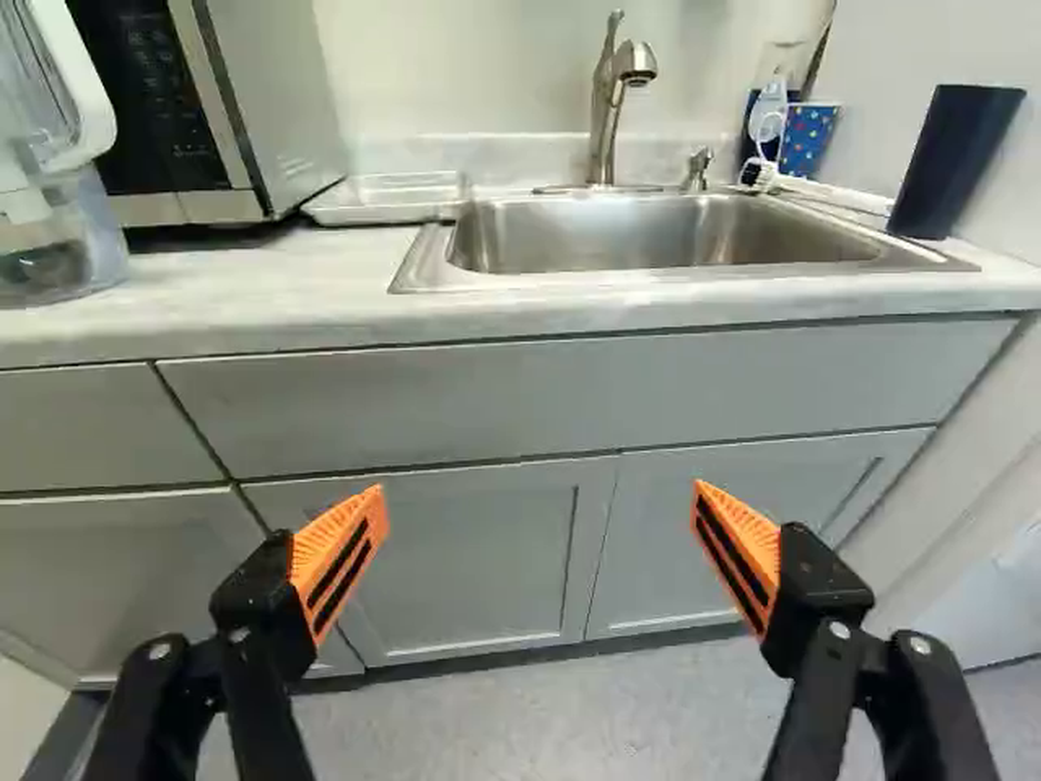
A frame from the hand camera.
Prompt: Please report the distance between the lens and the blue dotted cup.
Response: 26.2 in

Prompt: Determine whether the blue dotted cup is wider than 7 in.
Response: no

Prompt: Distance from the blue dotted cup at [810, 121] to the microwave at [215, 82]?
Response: 34.2 in

